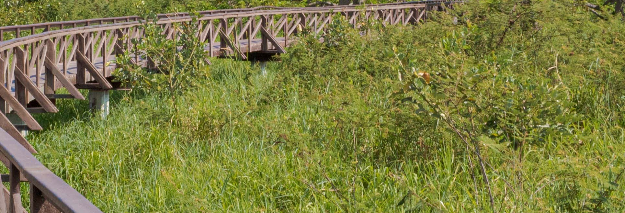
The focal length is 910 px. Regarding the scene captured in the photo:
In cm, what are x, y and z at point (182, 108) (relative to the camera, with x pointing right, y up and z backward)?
(-157, -2, -1088)

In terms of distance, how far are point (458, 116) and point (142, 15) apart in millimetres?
9071

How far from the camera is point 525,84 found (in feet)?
28.1

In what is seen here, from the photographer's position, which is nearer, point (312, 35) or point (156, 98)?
point (156, 98)

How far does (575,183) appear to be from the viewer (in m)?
6.04

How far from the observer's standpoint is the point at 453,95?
24.8 feet

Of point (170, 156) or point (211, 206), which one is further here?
point (170, 156)

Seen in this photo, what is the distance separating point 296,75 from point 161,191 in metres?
6.77

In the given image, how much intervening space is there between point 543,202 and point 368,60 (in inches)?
302

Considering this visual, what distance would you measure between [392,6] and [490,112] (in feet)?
54.8

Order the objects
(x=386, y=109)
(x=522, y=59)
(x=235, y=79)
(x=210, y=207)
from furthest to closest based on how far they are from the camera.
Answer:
(x=235, y=79) → (x=522, y=59) → (x=386, y=109) → (x=210, y=207)

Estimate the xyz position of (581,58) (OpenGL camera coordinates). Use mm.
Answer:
(3222, 580, -11094)

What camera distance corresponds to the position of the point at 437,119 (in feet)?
25.0

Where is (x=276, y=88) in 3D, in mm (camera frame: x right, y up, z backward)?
(-538, 259, -13215)

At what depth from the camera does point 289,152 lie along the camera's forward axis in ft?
28.9

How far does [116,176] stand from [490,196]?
12.4 ft

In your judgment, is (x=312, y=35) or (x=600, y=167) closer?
(x=600, y=167)

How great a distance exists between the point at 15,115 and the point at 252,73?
250 inches

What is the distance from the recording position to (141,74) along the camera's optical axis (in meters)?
13.1

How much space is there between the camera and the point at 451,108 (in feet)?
24.7

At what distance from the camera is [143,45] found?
13.3 meters

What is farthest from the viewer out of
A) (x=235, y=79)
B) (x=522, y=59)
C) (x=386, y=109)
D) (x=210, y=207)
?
(x=235, y=79)

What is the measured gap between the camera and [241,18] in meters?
18.6
